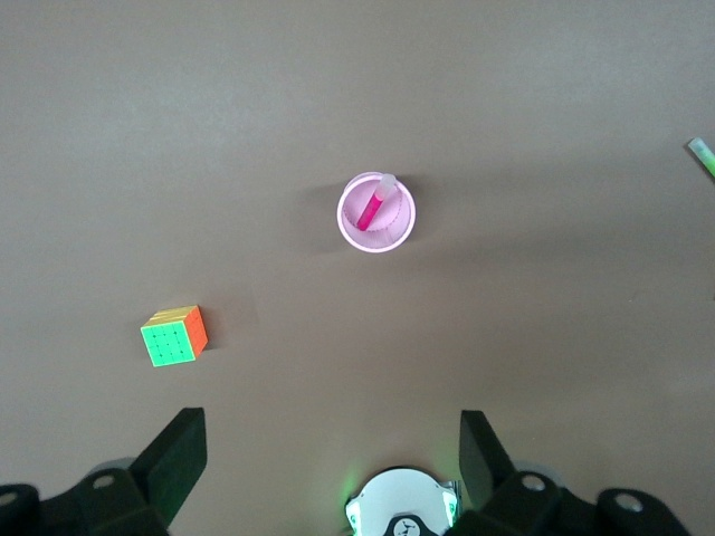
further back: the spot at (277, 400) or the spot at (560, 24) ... spot at (277, 400)
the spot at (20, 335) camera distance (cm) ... 63.0
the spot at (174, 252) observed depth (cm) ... 60.4
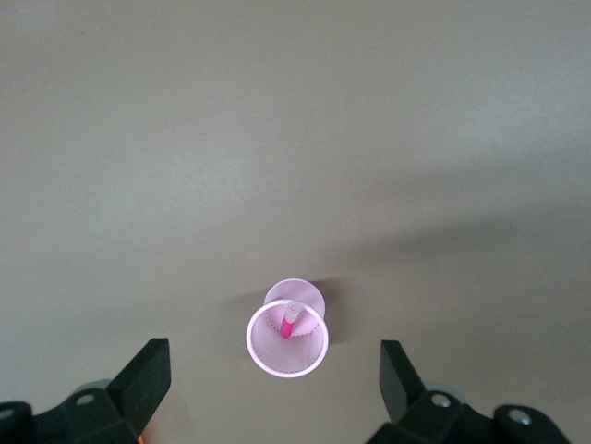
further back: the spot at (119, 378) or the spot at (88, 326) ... spot at (88, 326)
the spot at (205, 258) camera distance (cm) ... 48.8
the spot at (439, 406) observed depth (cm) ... 10.2
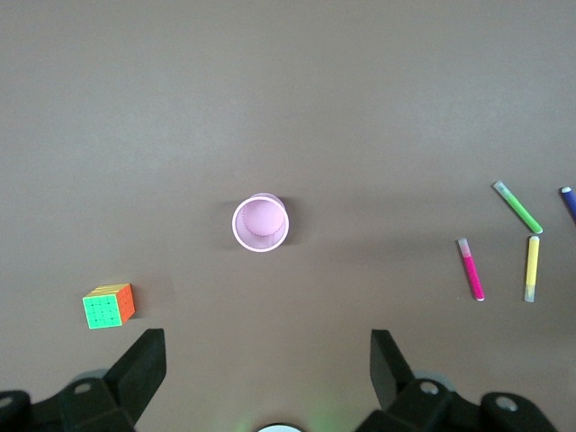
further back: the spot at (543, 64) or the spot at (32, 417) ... spot at (543, 64)
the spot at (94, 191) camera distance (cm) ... 63.8
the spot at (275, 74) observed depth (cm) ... 61.3
